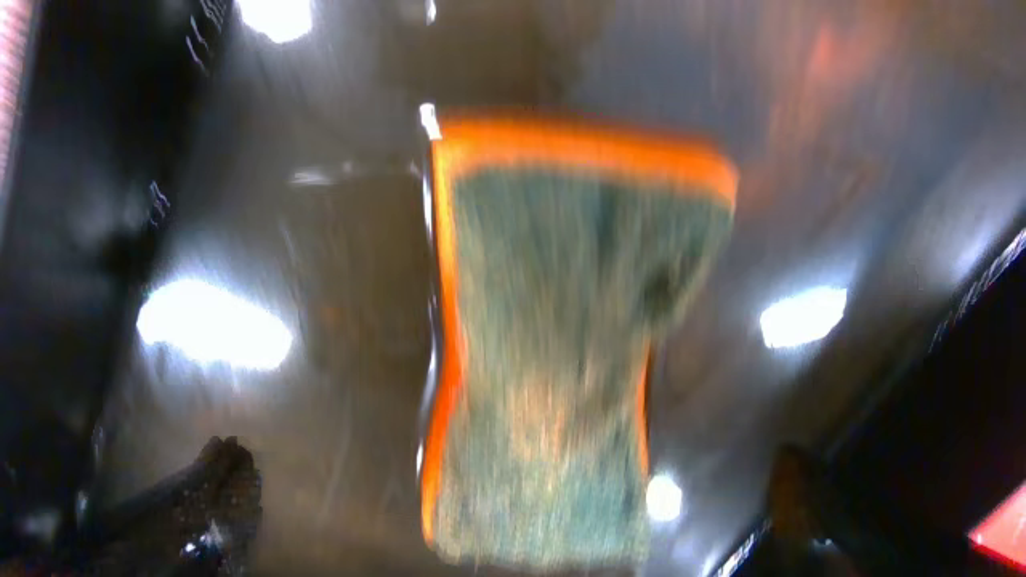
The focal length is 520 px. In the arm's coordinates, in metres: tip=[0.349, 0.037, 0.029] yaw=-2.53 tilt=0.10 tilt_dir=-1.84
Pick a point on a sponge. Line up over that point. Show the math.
Sponge: pixel (542, 347)
Where the gripper would land: (505, 426)
Offset right in the image ~ 0.008 m
Offset up in the image ~ 0.018 m
Image right, in the arm's axes = (cos(yaw), sin(yaw)) = (cos(-2.53), sin(-2.53)) = (-0.819, -0.574)
Image up, in the arm's axes = (-sin(yaw), cos(yaw)) = (0.574, -0.819)
Move = offset right * image right + offset up * image up = 0.008 * (-0.819, -0.574) + 0.018 * (0.574, -0.819) = (0.004, -0.019) m
Target = tip + move = (0.349, 0.037) + (0.004, -0.019) = (0.353, 0.018) m
Length of the move = sqrt(0.004**2 + (-0.019)**2) = 0.019 m
Lined up before the move (within 0.02 m)? 0.019 < 0.02, so yes
